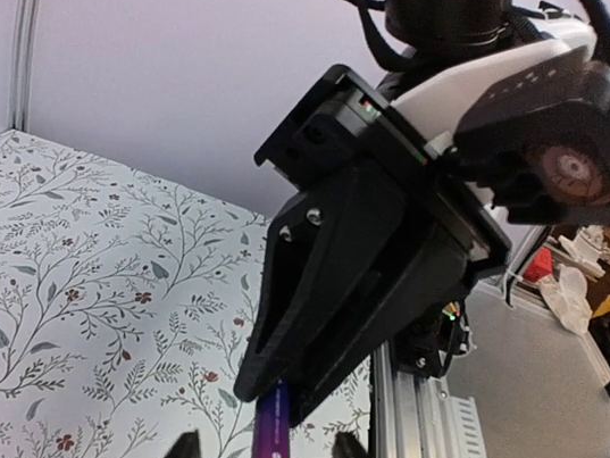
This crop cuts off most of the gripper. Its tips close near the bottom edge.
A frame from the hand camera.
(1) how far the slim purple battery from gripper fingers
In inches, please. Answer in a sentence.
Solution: The slim purple battery sits 0.3 inches from the gripper's fingertips.
